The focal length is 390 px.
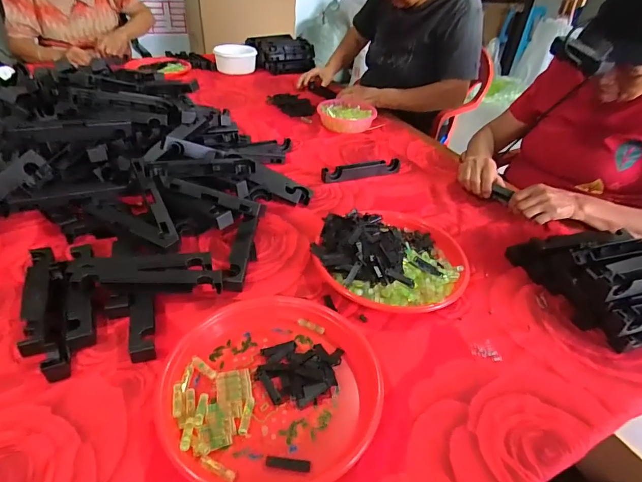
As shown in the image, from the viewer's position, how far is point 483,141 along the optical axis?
1.010m

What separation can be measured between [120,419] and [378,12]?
1.427 metres

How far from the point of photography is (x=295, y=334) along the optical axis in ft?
1.794

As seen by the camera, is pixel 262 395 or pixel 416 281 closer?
pixel 262 395

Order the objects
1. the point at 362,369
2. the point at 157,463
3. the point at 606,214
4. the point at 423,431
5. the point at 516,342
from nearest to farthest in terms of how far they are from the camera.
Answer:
the point at 157,463, the point at 423,431, the point at 362,369, the point at 516,342, the point at 606,214

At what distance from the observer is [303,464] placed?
1.350ft

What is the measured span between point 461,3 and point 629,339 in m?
0.988

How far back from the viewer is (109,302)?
21.77 inches

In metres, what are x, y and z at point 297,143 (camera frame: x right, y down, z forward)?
(-0.062, -0.257, 1.043)

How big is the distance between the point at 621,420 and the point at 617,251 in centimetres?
27.7

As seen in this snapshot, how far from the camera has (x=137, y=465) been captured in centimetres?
40.4

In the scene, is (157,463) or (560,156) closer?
(157,463)

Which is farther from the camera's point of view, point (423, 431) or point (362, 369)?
point (362, 369)

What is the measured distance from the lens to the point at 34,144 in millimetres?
713

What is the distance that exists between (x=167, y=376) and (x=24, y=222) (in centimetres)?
47.9

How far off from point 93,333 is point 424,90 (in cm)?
108.6

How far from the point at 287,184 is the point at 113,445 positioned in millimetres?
528

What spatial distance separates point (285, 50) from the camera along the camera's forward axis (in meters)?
1.566

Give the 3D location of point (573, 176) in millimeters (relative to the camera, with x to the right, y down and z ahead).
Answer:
(558, -144, 870)

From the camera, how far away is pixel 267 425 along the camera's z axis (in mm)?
443

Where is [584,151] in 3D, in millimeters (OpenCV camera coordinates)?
(557, -190, 832)

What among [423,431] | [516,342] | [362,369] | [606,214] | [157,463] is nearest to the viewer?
[157,463]

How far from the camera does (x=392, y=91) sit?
124.5 centimetres
